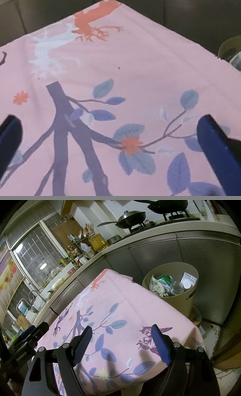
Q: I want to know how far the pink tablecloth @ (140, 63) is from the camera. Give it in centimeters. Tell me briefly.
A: Approximately 36.5 centimeters.
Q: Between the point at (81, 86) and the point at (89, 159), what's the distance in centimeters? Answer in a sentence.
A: They're about 13.0 centimeters apart.
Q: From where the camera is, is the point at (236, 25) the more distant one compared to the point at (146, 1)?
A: Nope.
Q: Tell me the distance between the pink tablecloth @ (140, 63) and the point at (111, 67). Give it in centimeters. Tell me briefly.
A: Best guess: 4.9 centimeters.
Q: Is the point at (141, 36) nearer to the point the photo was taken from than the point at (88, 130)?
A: Nope.
